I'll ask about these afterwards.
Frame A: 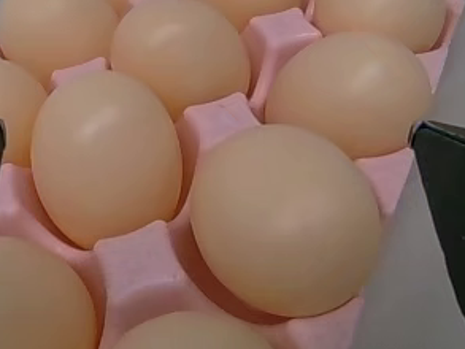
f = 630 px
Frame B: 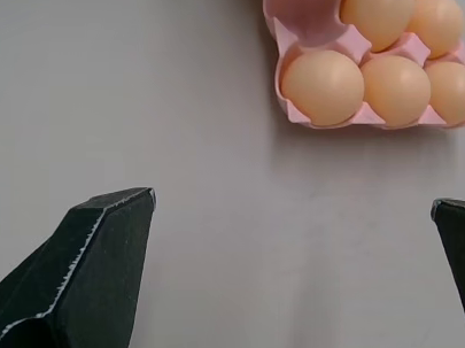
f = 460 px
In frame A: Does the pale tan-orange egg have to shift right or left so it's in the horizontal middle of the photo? right
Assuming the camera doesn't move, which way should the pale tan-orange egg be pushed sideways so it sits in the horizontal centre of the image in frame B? left
